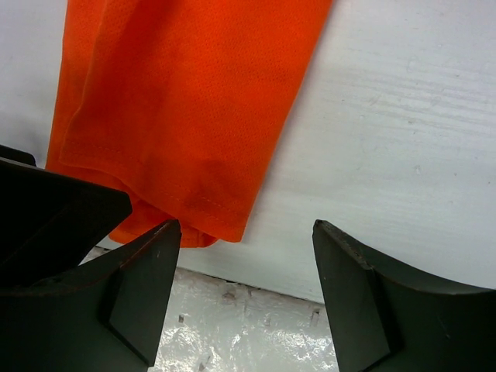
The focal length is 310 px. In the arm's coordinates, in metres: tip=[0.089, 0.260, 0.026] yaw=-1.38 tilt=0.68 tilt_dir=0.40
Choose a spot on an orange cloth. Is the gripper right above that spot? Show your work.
Orange cloth: at (178, 89)
Going straight down, the gripper lands at: (250, 219)
Error right in the image: about -0.033 m
Error up in the image: about 0.066 m
Image right, in the arm's axes = (cos(yaw), sin(yaw)) = (cos(-1.38), sin(-1.38)) = (0.190, -0.982)
Image up, in the arm's axes = (-sin(yaw), cos(yaw)) = (0.982, 0.190)
Move = error right * image right + error up * image up = -0.033 * (0.190, -0.982) + 0.066 * (0.982, 0.190) = (0.059, 0.045) m
Goal = tip + move = (0.089, 0.260) + (0.059, 0.045) = (0.148, 0.305) m
Length of the move = sqrt(0.059^2 + 0.045^2) = 0.074 m
Lined up (within 0.02 m)? 0.074 >= 0.02, so no
